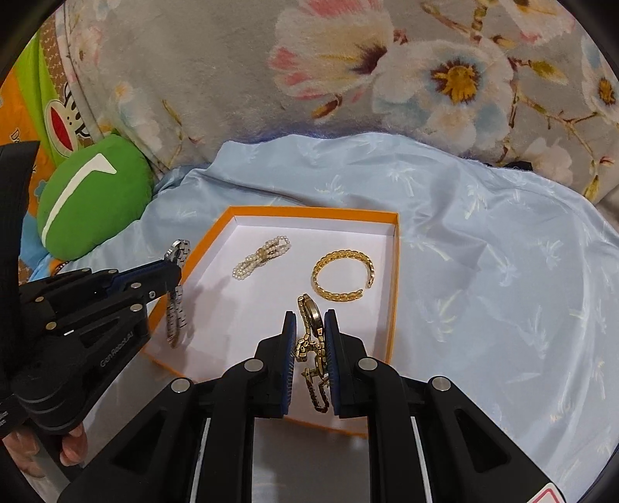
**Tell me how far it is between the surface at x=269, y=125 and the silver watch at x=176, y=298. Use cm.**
31.8

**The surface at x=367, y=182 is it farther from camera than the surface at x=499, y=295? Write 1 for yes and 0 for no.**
1

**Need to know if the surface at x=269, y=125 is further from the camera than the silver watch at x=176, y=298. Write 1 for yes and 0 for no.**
1

